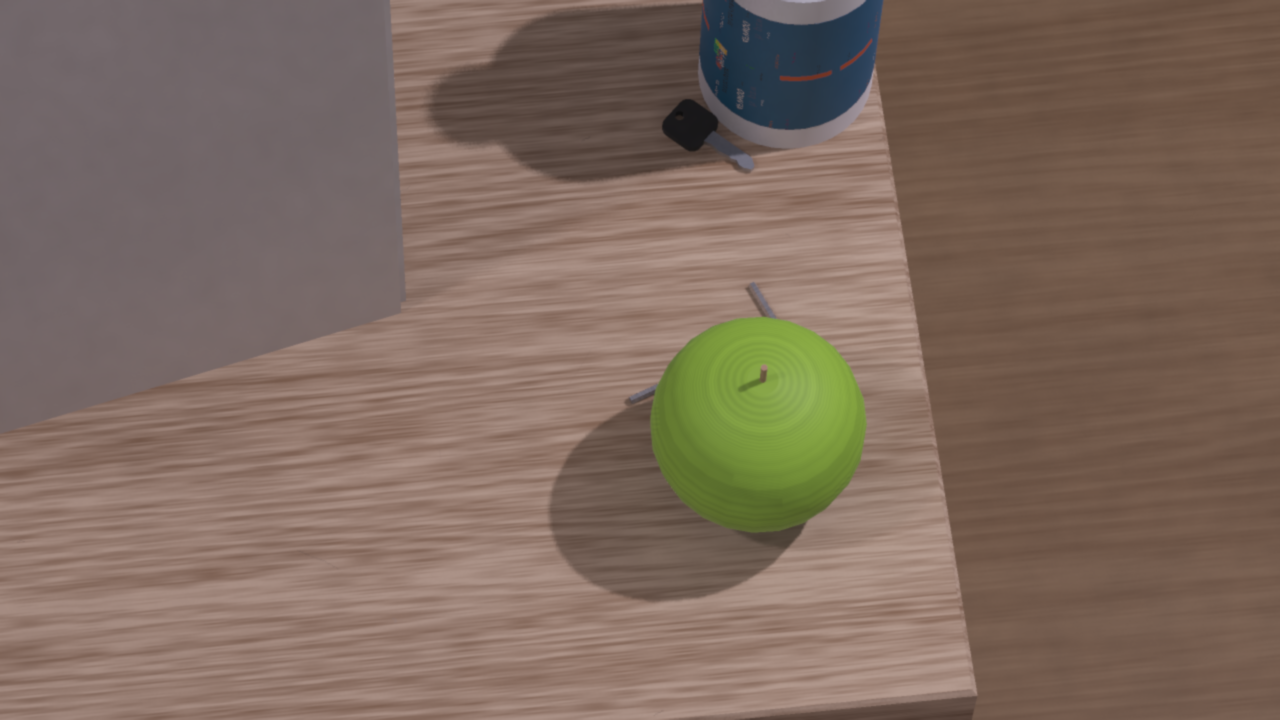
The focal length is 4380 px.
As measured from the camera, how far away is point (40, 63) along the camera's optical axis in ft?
4.784

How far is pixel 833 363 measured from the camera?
5.339ft

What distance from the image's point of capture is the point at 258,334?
1680mm

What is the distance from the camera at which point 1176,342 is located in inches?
100.02

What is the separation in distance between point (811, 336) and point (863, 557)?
0.091m

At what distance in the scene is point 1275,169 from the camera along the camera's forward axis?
259.4cm

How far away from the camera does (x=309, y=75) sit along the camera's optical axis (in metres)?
1.525

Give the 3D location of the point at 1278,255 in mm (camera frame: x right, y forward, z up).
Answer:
(374, 2568, 61)

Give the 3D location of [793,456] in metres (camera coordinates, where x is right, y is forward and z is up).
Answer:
(0.056, 1.609, -0.035)

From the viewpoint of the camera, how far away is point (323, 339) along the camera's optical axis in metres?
1.699

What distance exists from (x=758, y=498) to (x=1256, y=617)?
35.66 inches

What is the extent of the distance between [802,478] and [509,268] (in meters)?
0.170

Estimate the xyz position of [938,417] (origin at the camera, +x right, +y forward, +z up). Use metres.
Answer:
(0.171, 2.515, -0.033)

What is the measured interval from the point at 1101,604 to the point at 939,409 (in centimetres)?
15.0

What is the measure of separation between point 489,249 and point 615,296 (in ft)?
0.175

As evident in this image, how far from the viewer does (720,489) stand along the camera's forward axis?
5.301 feet

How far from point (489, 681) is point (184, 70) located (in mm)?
279

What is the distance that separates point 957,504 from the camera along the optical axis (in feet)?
8.171
